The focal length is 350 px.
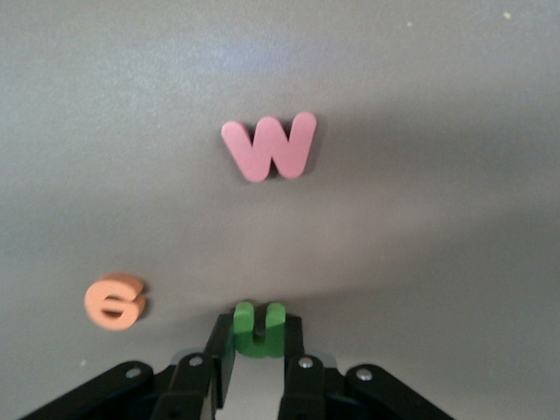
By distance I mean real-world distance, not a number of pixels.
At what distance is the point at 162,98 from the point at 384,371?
129 mm

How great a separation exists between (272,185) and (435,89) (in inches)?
2.87

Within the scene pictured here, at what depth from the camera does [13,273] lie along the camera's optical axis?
166 mm

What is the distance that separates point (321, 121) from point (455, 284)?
91 mm

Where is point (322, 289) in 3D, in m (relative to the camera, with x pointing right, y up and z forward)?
(0.019, -0.036, 0.155)

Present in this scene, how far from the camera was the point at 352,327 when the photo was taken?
0.520 feet

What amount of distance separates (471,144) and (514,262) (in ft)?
0.180

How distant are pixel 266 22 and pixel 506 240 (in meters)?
0.130

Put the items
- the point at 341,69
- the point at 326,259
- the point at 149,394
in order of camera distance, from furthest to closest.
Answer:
the point at 326,259 → the point at 341,69 → the point at 149,394

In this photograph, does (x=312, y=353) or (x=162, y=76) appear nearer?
(x=162, y=76)

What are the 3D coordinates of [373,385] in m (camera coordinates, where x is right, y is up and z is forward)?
(0.028, -0.053, 0.103)

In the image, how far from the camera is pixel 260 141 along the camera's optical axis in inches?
5.28

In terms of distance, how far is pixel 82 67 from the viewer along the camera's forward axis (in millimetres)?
138

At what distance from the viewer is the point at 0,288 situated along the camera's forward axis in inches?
6.64

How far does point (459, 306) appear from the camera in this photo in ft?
0.496

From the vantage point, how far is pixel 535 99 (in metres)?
0.127

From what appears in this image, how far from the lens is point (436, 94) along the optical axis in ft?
0.425

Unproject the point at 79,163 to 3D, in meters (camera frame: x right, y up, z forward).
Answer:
(-0.086, 0.020, 0.149)

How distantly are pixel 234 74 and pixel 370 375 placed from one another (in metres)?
0.117

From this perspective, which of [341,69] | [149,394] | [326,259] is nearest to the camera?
[149,394]

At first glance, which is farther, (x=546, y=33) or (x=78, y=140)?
(x=78, y=140)

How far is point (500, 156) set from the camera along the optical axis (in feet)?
0.438

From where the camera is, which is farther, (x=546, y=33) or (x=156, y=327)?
(x=156, y=327)
